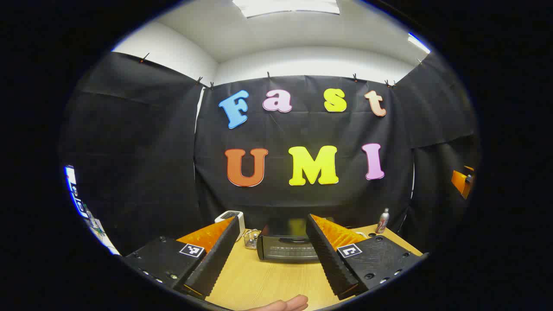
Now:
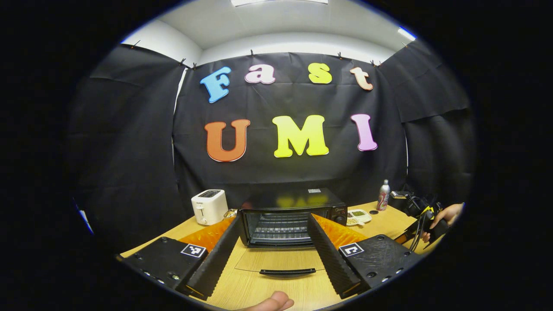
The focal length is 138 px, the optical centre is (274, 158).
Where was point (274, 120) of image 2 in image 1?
[290, 150]
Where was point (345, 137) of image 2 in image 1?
[355, 167]
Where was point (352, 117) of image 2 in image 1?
[363, 147]
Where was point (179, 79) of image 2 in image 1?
[198, 100]
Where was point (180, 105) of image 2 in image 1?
[200, 128]
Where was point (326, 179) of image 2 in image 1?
[335, 205]
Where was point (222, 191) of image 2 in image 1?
[241, 213]
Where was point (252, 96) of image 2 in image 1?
[269, 125]
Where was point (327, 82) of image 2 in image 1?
[342, 110]
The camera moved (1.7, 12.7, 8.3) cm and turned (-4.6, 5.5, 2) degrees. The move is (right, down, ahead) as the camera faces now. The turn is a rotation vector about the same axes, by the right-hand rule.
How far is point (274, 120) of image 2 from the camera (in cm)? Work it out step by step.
In image 1: (290, 150)
Lens distortion: too large to triangulate
Estimated depth ≈ 79.6 cm
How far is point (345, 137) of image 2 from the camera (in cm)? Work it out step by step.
In image 1: (355, 167)
Lens distortion: too large to triangulate
Estimated depth ≈ 76.3 cm
